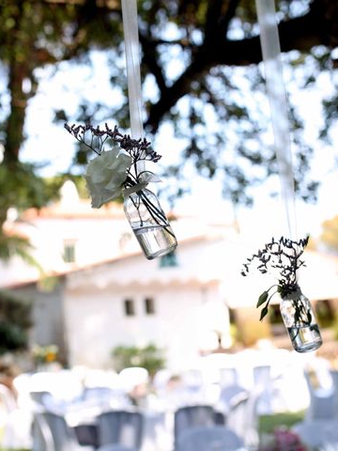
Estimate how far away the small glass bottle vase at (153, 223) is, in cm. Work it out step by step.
Edge pixels: (134, 192), (164, 255)
Real size ≈ 19.4 cm
Size in pixels = √((164 − 134)² + (255 − 192)²) = 70 px
Focal length ≈ 650 px
Distance from the camera = focal length × real size ÷ size in pixels = 650 × 19.4 ÷ 70 = 180.1 cm
